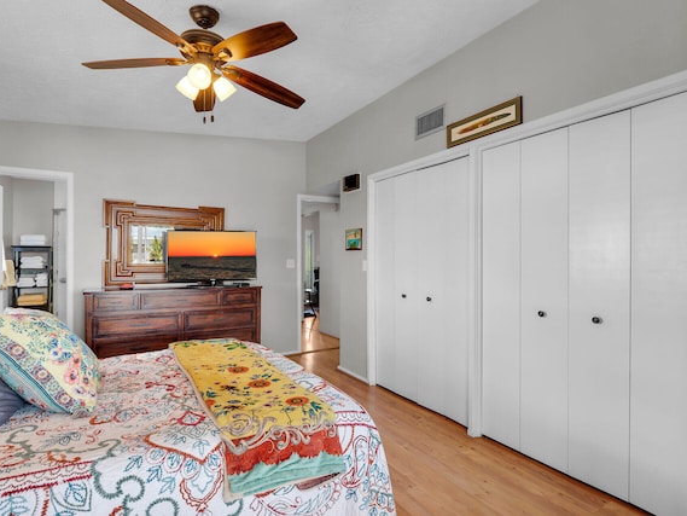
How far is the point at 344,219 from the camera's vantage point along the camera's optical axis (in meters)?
4.37

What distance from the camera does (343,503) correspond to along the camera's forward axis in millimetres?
1510

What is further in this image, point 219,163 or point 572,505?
point 219,163

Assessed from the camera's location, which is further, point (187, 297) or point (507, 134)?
point (187, 297)

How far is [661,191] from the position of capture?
6.23ft

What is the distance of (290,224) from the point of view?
523 centimetres

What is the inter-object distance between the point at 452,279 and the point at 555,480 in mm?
1393

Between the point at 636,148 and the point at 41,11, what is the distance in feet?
10.8

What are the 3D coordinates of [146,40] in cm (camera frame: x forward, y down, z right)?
(267, -143, -130)

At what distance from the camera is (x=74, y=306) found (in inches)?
165

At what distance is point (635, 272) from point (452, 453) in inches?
58.5

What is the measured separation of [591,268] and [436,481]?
1.42 m

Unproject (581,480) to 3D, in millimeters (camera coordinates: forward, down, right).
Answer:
(2215, 1198, 1281)

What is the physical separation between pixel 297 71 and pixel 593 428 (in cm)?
307

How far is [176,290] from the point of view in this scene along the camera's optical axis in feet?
13.6

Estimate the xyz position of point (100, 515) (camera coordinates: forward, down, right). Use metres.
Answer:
(1.17, 0.74, -0.70)

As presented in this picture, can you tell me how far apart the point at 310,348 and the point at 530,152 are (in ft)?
12.8

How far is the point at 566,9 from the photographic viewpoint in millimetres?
2240

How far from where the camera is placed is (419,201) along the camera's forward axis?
11.1 feet

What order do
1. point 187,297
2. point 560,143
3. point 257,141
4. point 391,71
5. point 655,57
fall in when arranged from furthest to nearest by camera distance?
1. point 257,141
2. point 187,297
3. point 391,71
4. point 560,143
5. point 655,57

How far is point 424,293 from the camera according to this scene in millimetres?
3377

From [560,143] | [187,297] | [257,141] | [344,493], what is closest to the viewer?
[344,493]

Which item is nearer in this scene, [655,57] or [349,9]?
[655,57]
